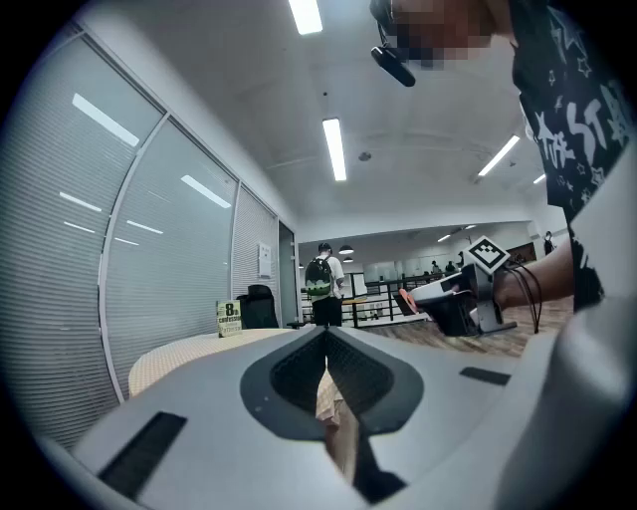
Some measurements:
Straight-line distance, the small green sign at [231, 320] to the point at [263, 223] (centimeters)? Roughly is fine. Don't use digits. one hundred fifty-eight centimetres
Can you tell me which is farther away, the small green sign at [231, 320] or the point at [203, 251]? the point at [203, 251]
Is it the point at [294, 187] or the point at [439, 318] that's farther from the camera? the point at [294, 187]
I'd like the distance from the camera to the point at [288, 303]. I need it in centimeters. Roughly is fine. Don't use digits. two hundred ninety-one centimetres
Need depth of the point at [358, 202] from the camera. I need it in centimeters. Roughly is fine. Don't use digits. three hundred fifty centimetres
